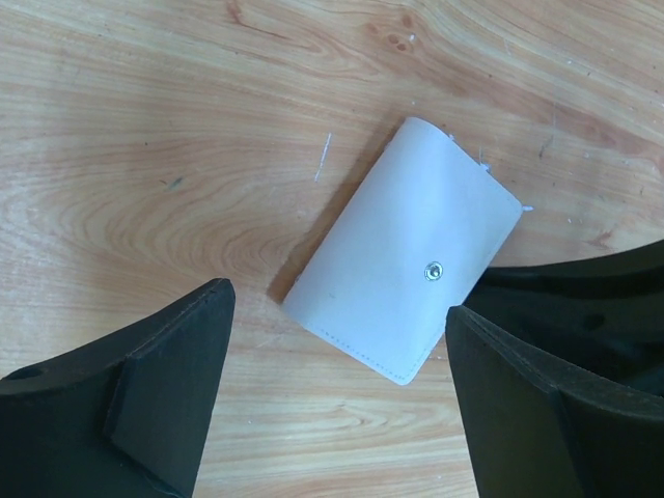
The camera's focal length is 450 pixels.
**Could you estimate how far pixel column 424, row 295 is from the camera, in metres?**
0.204

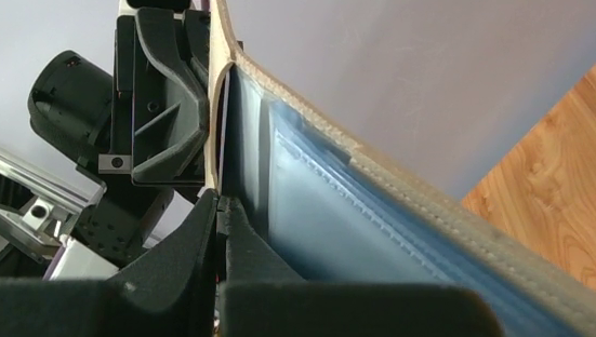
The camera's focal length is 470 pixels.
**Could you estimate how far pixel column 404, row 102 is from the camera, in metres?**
0.636

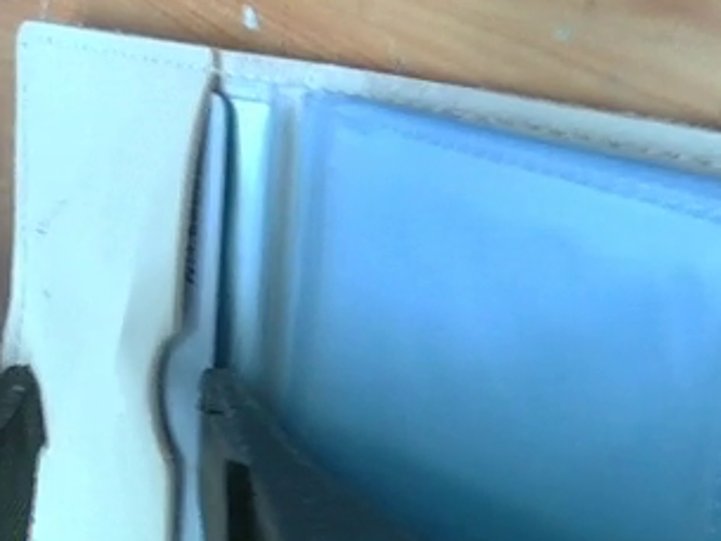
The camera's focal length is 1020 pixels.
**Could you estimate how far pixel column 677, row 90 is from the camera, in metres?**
0.098

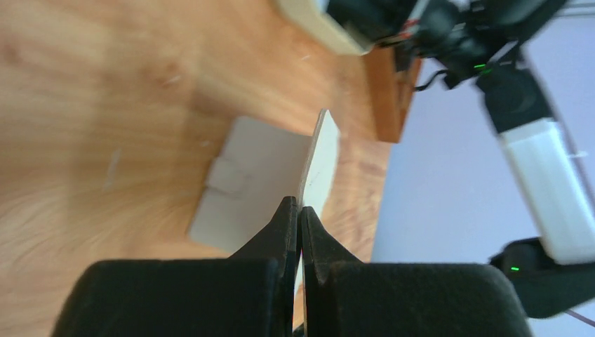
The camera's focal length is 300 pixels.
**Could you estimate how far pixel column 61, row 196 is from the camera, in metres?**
0.148

